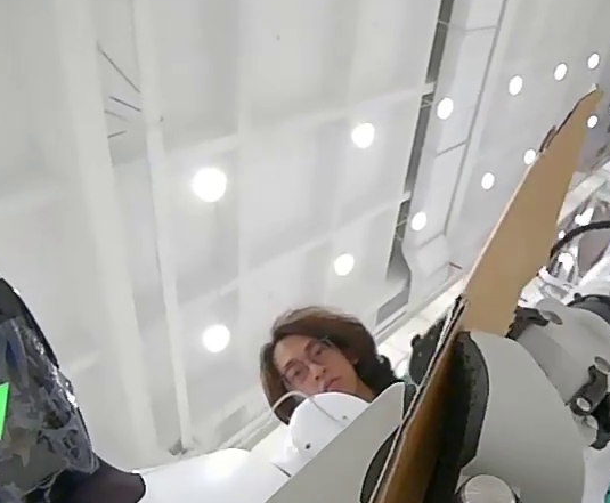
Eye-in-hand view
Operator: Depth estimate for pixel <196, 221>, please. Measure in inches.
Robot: Approx. 163 in.
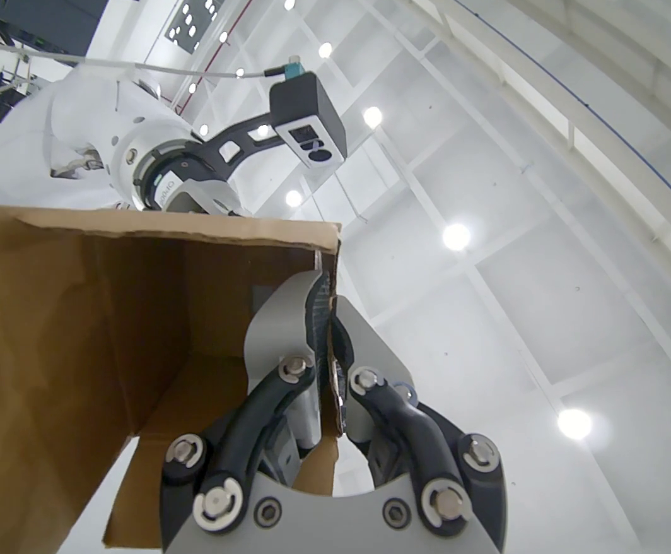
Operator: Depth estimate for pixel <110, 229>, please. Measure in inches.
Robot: Approx. 4 in.
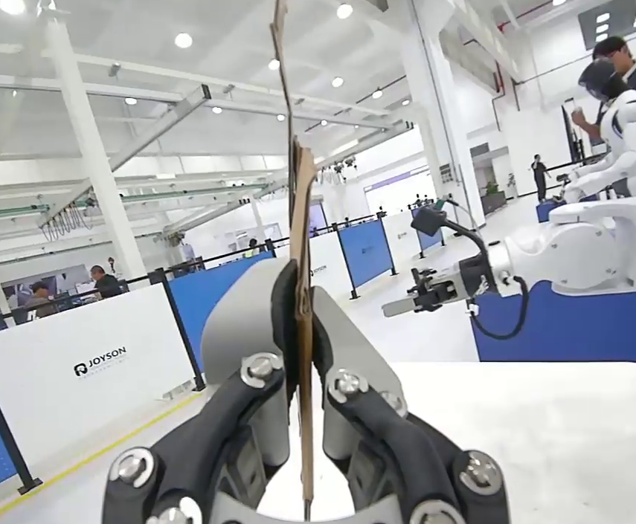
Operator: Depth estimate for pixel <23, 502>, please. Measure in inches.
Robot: Approx. 72 in.
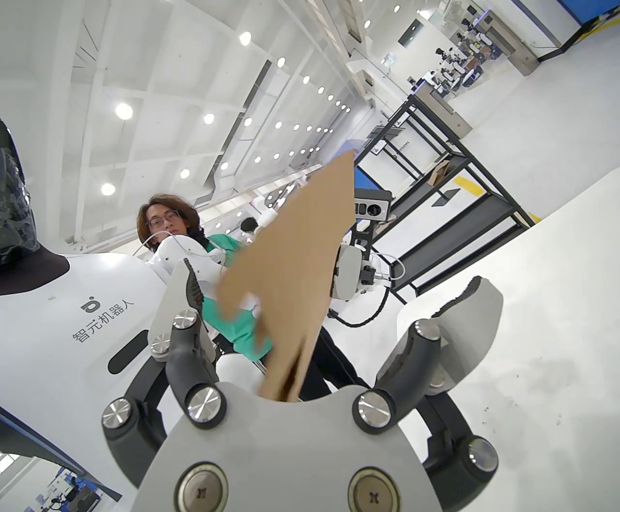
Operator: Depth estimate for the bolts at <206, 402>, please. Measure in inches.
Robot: Approx. 2 in.
